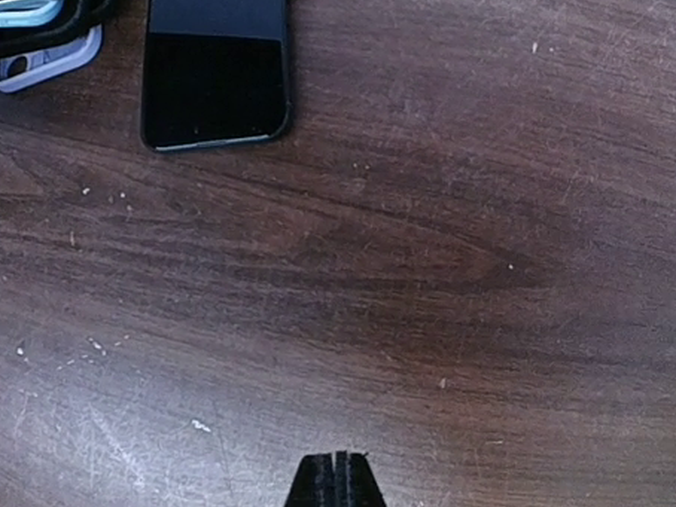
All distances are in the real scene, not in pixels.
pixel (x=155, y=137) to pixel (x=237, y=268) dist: 7.1 cm
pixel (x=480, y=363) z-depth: 20.3 cm
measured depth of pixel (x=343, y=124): 21.9 cm
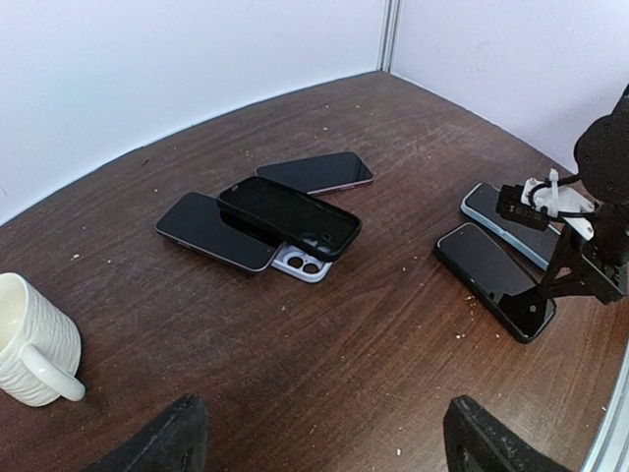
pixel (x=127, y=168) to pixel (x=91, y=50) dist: 19.5 cm
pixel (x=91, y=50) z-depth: 34.4 cm
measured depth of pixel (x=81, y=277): 30.4 cm
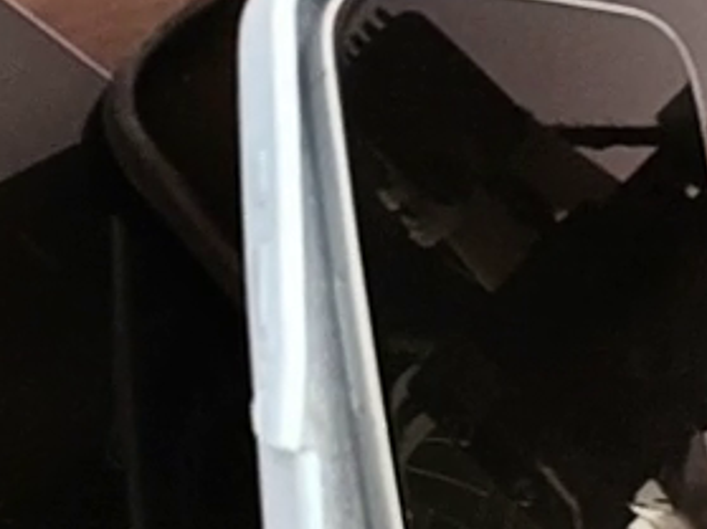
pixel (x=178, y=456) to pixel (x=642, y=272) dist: 7.7 cm
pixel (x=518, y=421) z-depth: 10.8 cm
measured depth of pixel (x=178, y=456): 12.8 cm
